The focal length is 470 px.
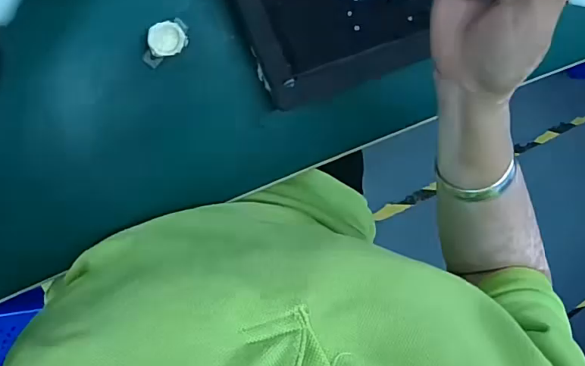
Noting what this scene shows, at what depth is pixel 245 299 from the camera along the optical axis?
0.693 ft

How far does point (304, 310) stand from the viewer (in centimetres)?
20.8

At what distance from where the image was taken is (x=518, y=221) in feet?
1.030

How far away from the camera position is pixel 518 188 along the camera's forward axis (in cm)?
30.9

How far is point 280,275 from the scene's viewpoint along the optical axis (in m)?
0.229

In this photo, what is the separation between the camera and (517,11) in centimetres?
20.1

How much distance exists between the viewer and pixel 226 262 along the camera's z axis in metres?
0.239

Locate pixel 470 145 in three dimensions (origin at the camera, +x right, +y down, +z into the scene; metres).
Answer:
(0.110, -0.025, 0.271)

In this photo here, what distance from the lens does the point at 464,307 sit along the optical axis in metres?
0.231

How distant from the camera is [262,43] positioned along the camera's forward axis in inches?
12.51
